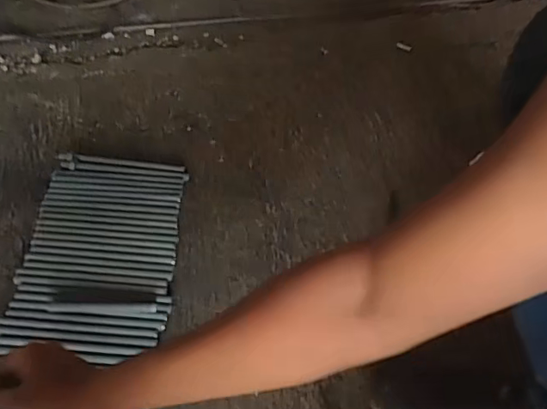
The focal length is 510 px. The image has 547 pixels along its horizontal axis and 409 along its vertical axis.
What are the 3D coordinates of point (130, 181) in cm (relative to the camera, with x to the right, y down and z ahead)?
(-22.1, -3.5, 78.6)

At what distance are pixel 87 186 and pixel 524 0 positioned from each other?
3.404 feet

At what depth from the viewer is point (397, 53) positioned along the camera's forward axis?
103.7 centimetres

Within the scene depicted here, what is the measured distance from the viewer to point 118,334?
2.063ft

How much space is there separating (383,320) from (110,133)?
0.658 metres

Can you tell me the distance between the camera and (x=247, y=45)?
1.058 metres

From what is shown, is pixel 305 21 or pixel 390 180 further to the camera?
pixel 305 21

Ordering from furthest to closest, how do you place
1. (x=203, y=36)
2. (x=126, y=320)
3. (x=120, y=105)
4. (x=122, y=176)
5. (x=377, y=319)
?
1. (x=203, y=36)
2. (x=120, y=105)
3. (x=122, y=176)
4. (x=126, y=320)
5. (x=377, y=319)

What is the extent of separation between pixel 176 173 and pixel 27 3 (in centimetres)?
64.9

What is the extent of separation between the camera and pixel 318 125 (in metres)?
0.887

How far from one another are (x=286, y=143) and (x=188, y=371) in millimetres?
533

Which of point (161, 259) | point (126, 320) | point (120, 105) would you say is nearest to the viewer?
point (126, 320)

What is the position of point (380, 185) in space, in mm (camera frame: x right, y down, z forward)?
(172, -31, 817)

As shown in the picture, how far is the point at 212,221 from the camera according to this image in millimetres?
753

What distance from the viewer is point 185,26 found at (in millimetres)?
1105

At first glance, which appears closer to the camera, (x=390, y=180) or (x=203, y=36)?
(x=390, y=180)

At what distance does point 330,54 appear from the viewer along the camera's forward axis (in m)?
1.021

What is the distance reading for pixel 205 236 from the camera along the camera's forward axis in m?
0.736

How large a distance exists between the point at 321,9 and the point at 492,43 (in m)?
0.380

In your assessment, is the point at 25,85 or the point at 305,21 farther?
the point at 305,21

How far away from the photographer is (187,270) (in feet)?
2.294

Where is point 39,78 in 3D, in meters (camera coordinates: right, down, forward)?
(-0.443, -0.238, 0.963)

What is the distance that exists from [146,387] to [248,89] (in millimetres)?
667
